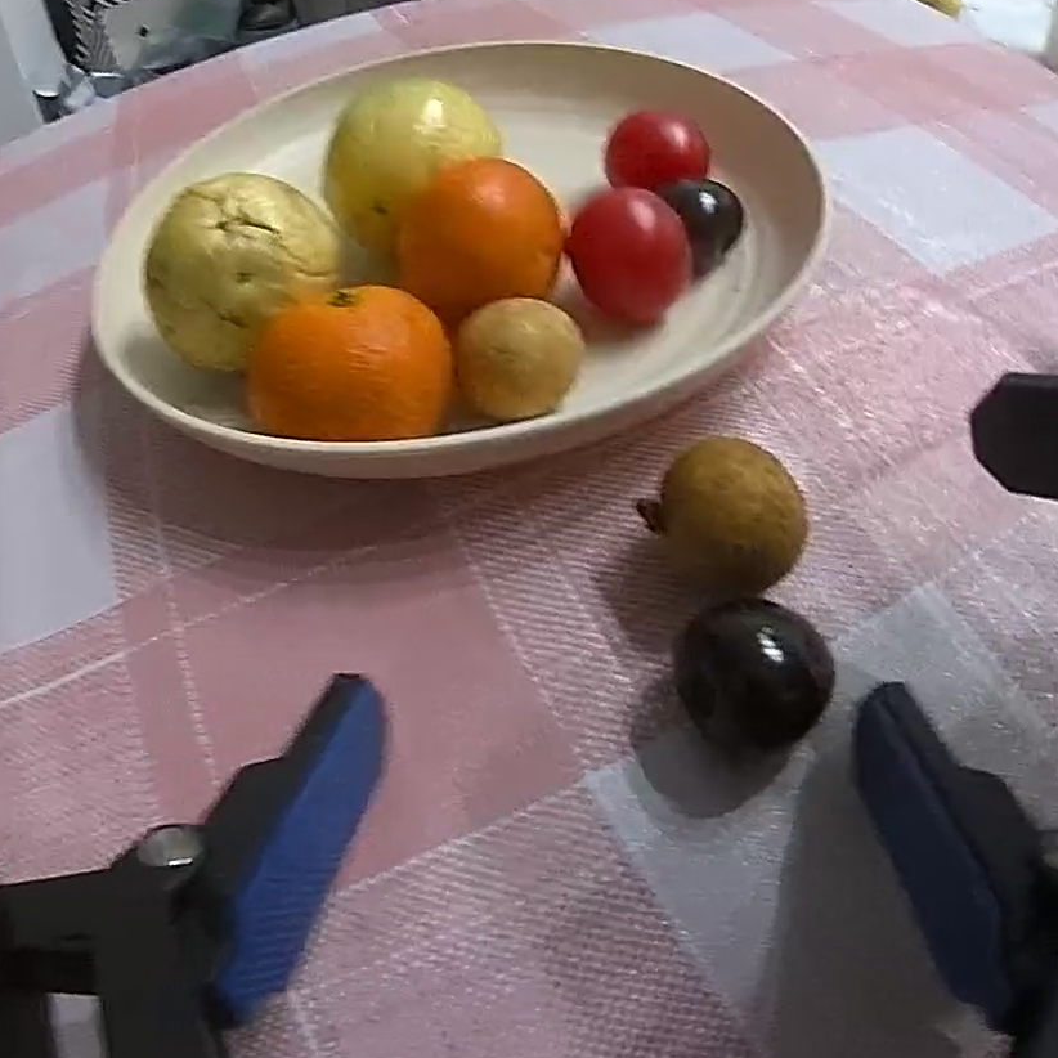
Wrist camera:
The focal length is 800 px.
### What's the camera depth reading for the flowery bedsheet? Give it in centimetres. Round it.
I can't answer that: there isn't a flowery bedsheet in the photo.

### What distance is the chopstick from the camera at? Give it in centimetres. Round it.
I'd need a view that shows the chopstick, and this one doesn't.

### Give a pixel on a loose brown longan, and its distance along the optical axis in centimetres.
734,516, 15 cm

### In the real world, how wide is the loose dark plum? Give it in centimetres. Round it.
I'd say 3 cm.

